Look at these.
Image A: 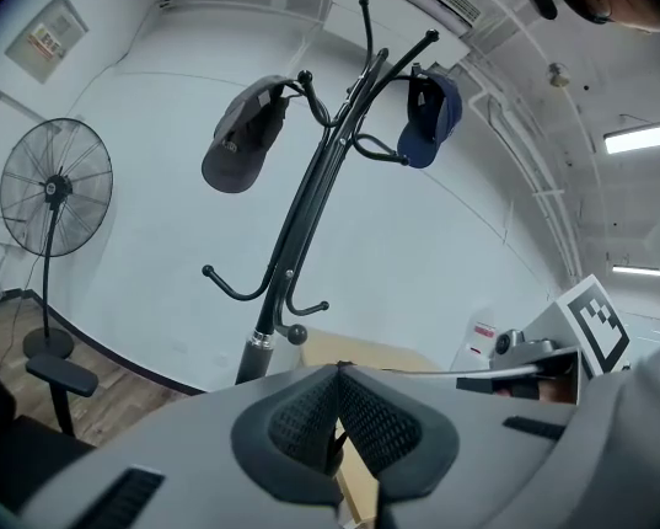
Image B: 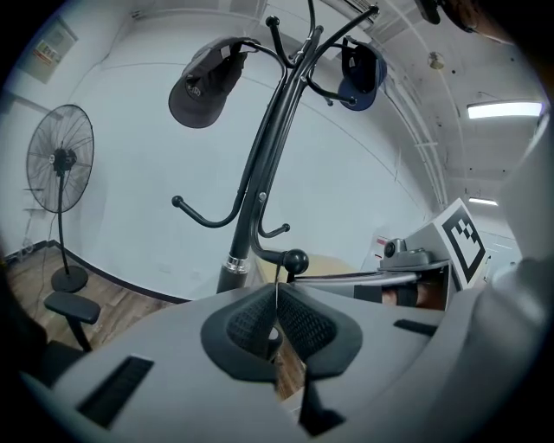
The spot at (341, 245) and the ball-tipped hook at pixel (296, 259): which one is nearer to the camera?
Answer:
ball-tipped hook at pixel (296, 259)
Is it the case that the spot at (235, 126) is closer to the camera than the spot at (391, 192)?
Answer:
yes
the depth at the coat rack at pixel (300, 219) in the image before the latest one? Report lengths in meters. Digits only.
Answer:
0.30
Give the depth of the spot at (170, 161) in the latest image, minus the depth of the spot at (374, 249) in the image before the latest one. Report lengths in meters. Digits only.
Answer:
-0.54
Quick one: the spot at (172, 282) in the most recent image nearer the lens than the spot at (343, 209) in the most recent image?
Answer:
yes
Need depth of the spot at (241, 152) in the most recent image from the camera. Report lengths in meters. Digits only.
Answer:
0.99
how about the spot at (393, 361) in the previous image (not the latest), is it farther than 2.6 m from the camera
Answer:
no
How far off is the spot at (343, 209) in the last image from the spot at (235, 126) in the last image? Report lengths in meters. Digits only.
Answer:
1.42
